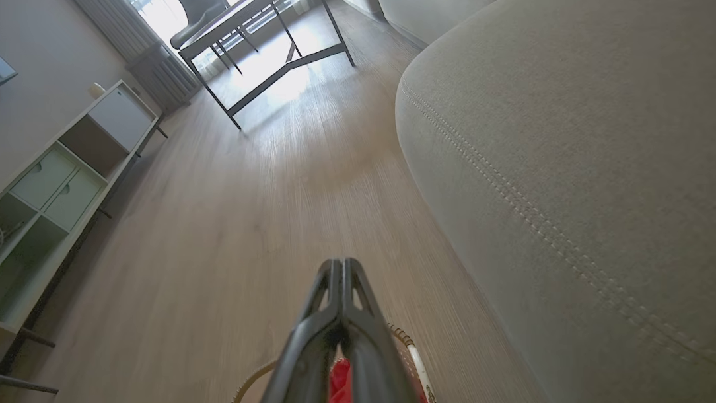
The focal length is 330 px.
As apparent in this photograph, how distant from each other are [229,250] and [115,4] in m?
3.676

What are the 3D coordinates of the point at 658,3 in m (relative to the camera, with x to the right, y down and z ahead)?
(0.247, -0.163, 0.275)

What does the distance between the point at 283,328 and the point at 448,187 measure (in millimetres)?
529

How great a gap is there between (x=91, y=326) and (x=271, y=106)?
1.346 m

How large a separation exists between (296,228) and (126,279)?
890 mm

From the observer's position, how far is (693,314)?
0.161 m

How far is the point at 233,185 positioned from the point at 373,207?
0.788 meters

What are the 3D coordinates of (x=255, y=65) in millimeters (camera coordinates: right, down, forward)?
(-888, -1183, 2806)

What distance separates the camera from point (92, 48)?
3143mm

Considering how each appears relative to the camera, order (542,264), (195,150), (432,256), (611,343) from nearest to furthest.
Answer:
1. (611,343)
2. (542,264)
3. (432,256)
4. (195,150)

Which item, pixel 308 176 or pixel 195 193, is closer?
pixel 308 176

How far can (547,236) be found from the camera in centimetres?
23.3

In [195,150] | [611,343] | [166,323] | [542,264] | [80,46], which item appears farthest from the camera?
[80,46]

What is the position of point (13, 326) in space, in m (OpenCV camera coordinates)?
(-1.367, 0.496, 1.145)

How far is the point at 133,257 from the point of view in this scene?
1.395m

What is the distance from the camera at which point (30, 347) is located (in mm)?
1288

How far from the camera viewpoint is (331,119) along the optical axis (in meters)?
1.340

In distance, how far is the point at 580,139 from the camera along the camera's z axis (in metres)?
0.240

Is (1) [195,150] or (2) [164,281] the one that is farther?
(1) [195,150]

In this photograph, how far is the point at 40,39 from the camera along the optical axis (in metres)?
2.632

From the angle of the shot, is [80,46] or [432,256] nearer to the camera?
[432,256]

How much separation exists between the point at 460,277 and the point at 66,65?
3.800m

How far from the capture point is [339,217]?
88.5 centimetres
